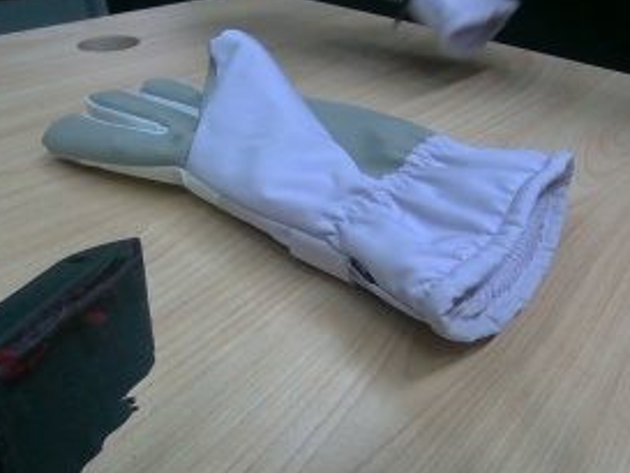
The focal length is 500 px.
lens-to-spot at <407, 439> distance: 6 inches
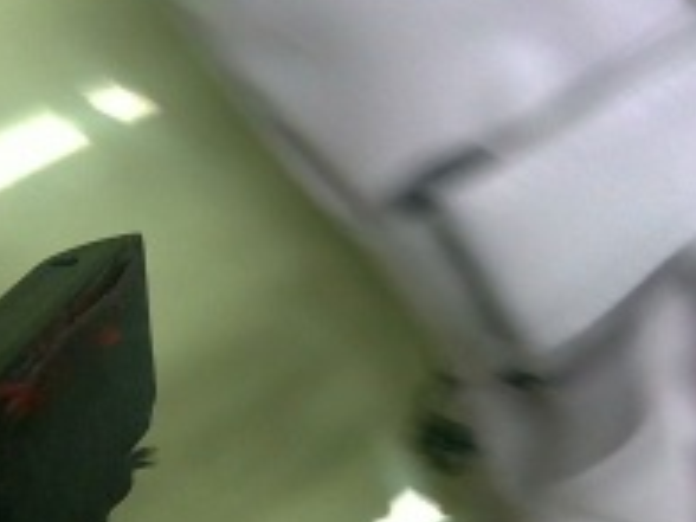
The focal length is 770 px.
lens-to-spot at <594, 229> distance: 4 inches
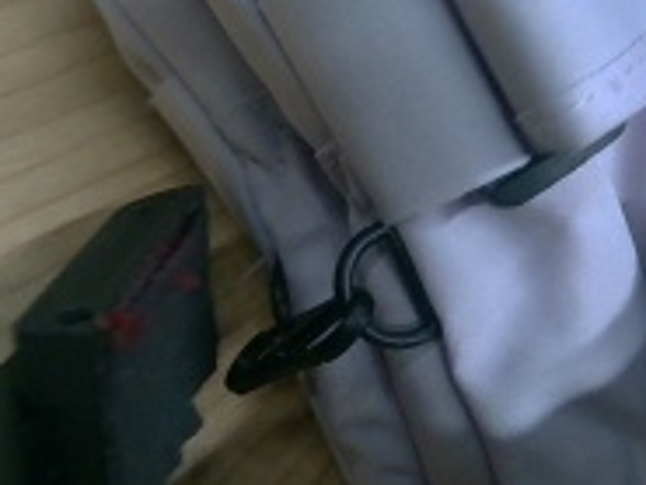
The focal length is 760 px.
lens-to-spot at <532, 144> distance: 3 inches
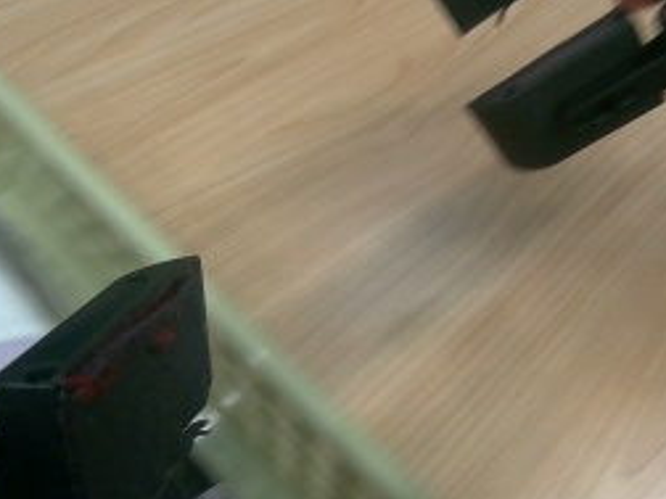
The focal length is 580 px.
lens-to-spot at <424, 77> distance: 13 inches
